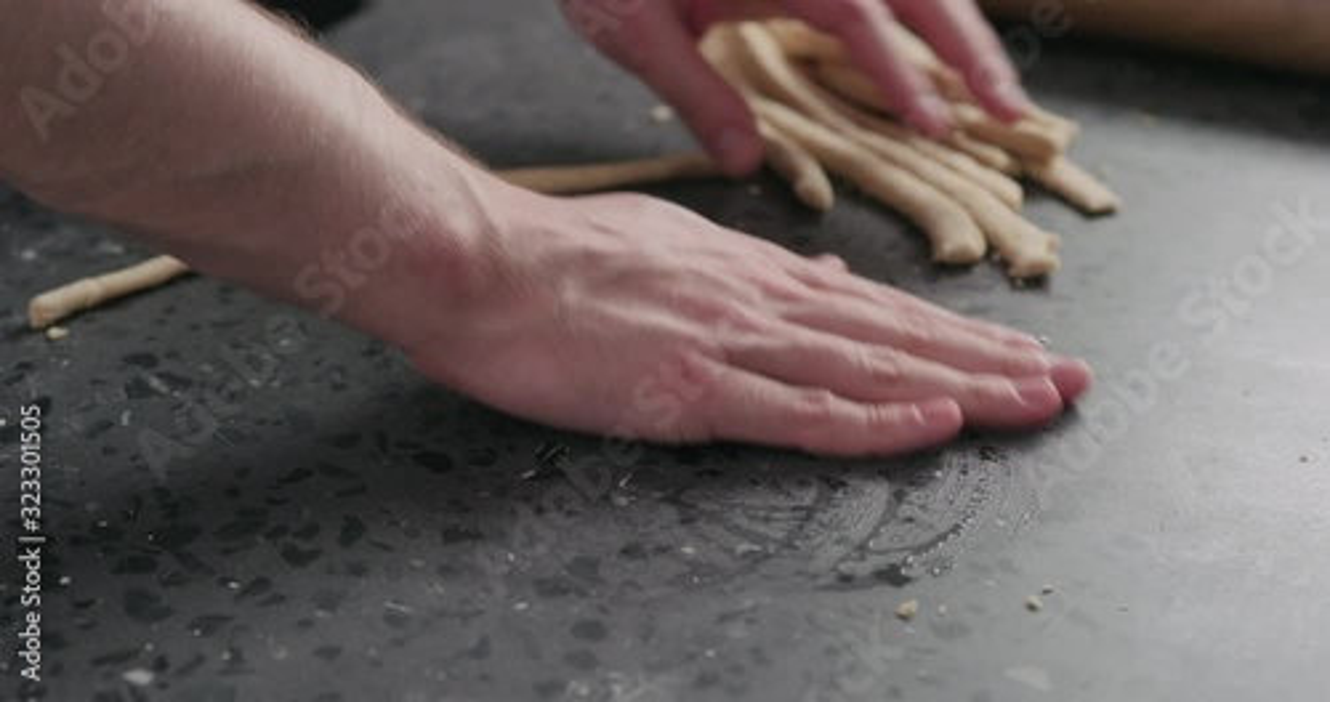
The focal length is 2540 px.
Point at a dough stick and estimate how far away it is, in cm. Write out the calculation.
Position in the image: (517, 176)
Edge pixels: (27, 309), (703, 155)
Apparent size = sqrt((703 - 27)^2 + (309 - 155)^2) = 693 px
Actual size ≈ 20.5 cm
Distance from the camera = focal length * actual size / apparent size = 2540 * 20.5 / 693 = 75.1 cm
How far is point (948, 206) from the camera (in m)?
0.778
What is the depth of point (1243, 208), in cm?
78.3
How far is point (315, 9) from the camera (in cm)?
91.7
